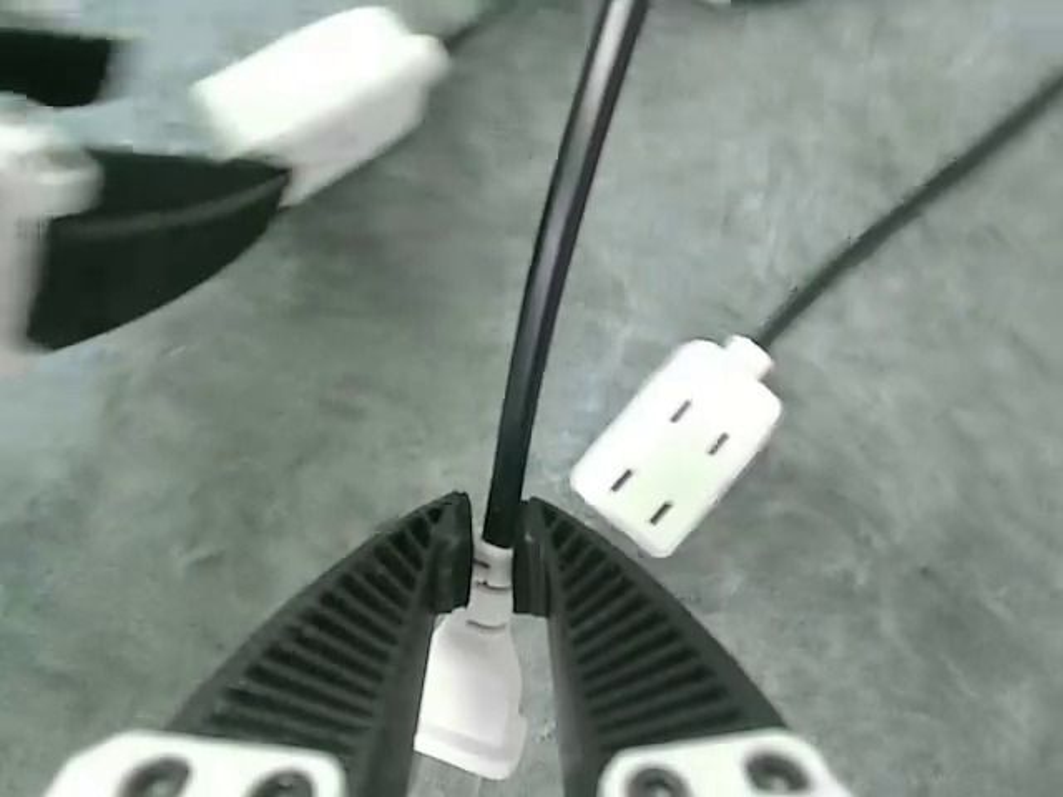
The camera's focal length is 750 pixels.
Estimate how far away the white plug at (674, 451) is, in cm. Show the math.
Physical size ≈ 5.7 cm
Endpoints: (612, 524), (760, 351)
Size in pixels = √((760 - 612)² + (524 - 351)²) = 228 px
Depth = focal length × physical size / size in pixels = 750 × 5.7 / 228 = 18.8 cm
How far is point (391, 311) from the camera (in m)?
0.198
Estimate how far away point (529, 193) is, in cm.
19.8
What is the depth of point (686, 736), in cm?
8.2
